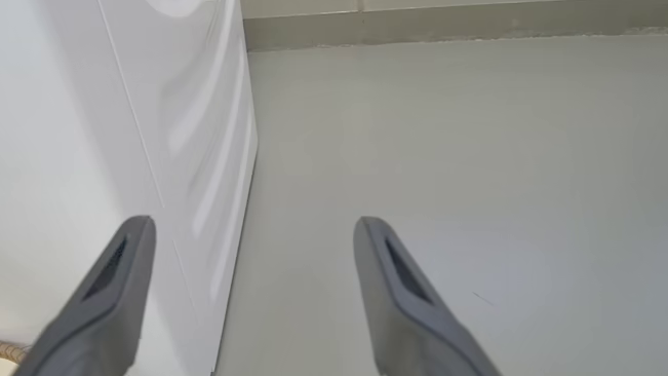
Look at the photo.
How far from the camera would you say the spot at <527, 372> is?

53.8 centimetres

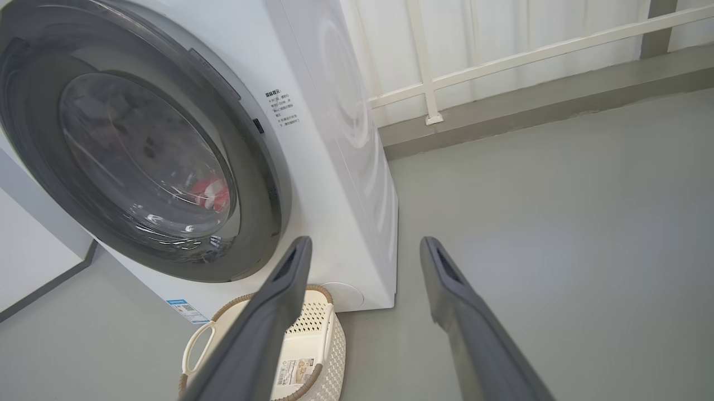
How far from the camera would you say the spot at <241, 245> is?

46.9 centimetres

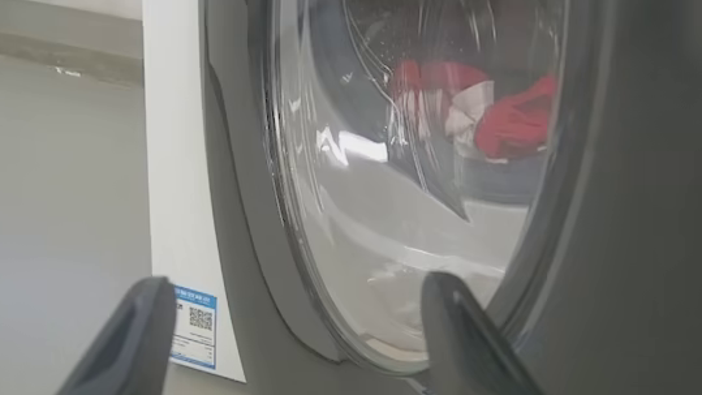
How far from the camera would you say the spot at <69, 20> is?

152.1 centimetres

